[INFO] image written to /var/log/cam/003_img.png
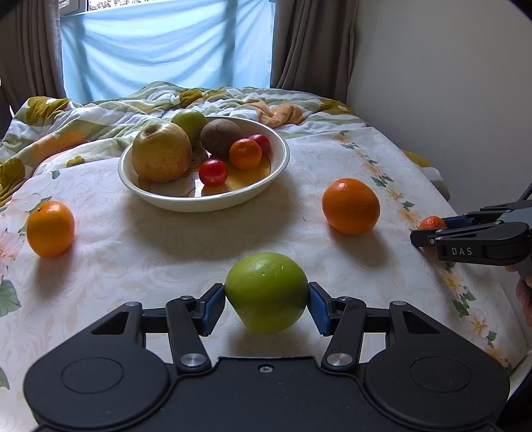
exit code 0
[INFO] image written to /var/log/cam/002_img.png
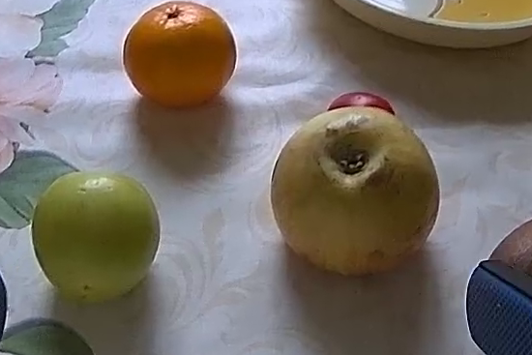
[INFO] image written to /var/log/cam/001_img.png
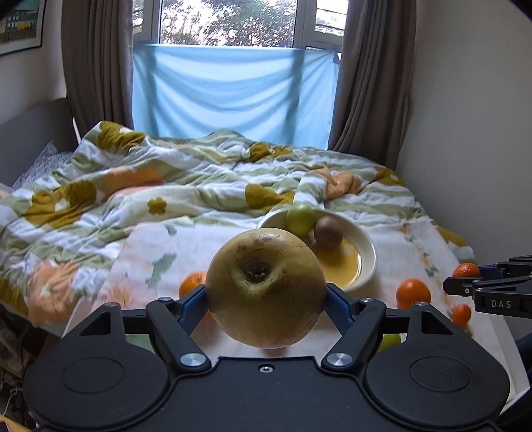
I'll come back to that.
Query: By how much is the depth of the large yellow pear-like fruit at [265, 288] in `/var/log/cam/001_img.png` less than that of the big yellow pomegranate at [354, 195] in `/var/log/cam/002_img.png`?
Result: 6.5 inches
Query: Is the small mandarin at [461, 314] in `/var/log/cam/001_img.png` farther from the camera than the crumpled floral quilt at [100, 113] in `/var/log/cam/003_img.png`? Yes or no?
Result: no
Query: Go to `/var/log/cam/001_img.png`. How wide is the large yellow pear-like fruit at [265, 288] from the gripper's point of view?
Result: 2.4 inches
